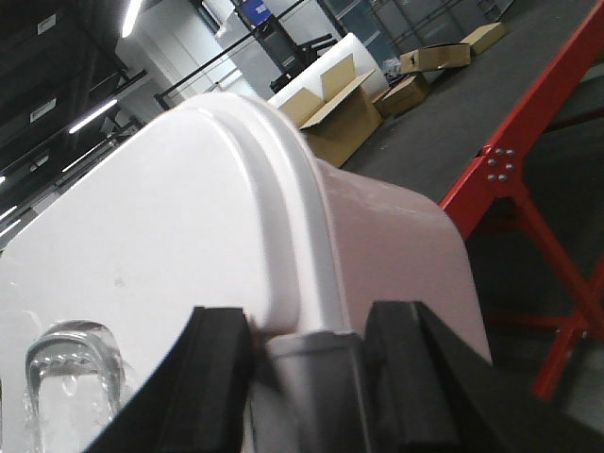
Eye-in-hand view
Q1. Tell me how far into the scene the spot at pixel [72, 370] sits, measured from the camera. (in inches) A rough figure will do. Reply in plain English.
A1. In this image, the depth of the spot at pixel [72, 370] is roughly 7 inches.

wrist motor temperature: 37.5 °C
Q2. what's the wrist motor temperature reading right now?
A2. the wrist motor is at 37.5 °c.

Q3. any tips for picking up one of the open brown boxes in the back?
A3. support it from underneath, don't crush it

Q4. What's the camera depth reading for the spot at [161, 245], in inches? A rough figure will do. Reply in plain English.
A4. Looking through the camera, the spot at [161, 245] is about 6 inches away.

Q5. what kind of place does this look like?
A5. an indoor workshop or warehouse-like space

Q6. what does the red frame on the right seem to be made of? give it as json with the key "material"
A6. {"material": "metal"}

